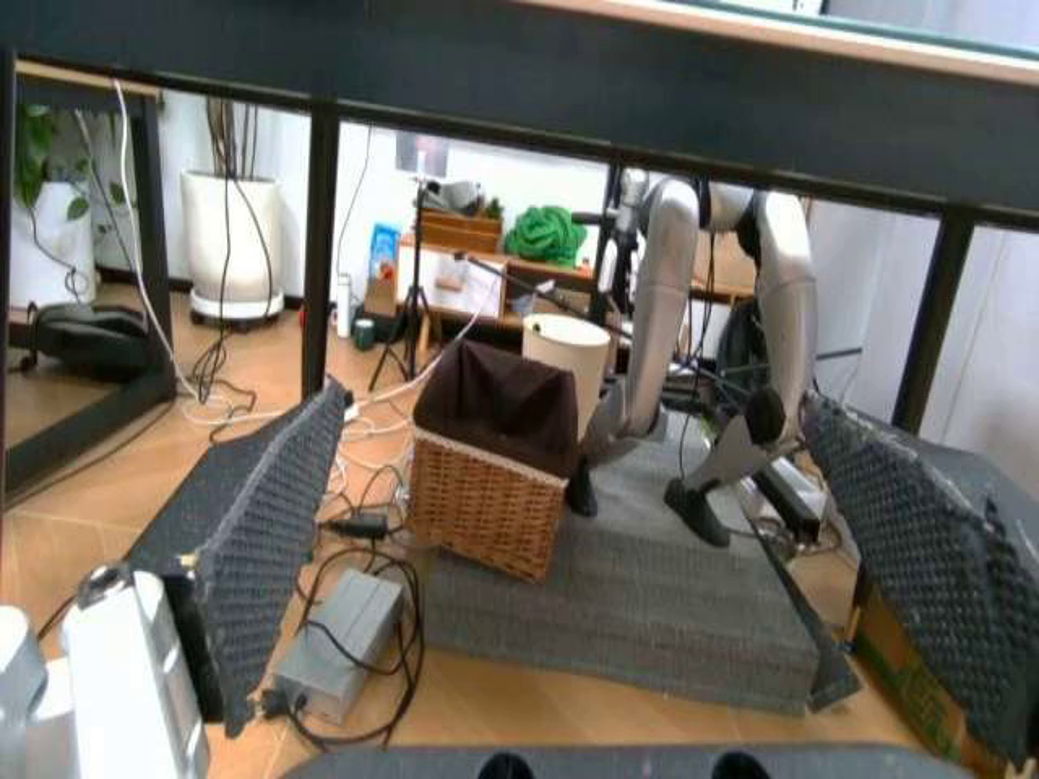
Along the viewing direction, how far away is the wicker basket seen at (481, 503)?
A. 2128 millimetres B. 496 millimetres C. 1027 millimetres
C
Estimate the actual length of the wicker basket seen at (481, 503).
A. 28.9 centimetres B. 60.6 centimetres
A
